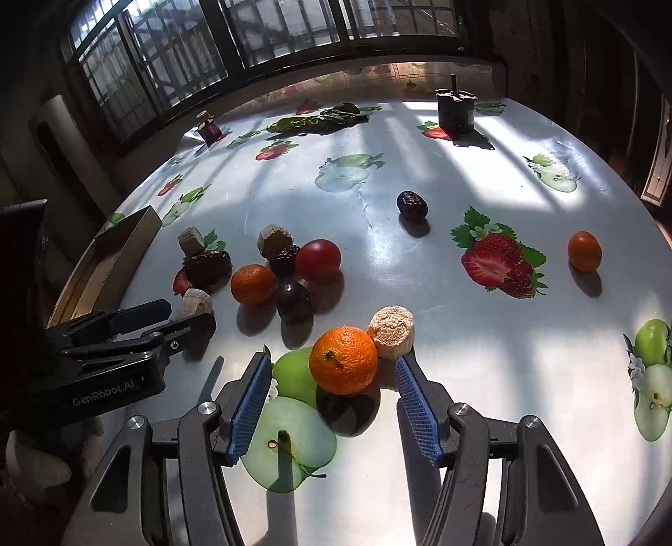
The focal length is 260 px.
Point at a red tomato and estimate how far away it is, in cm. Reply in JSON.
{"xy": [318, 258], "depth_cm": 16.4}
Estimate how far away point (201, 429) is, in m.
0.063
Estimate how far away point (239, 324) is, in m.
0.176
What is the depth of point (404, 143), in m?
0.287
